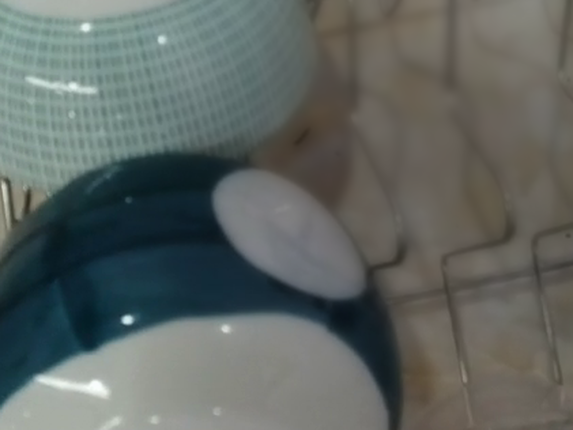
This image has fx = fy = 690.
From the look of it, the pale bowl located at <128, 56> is 15 centimetres from the camera.
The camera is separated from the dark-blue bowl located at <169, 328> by 13 centimetres.
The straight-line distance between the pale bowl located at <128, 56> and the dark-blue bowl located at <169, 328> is 6 centimetres.
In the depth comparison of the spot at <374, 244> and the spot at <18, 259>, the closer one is the spot at <18, 259>.
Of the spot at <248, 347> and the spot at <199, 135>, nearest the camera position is the spot at <248, 347>.
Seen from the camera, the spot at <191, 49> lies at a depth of 16 centimetres.
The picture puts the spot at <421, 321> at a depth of 25 centimetres.
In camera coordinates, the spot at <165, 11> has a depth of 16 centimetres.
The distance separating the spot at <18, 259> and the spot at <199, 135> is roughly 5 centimetres.
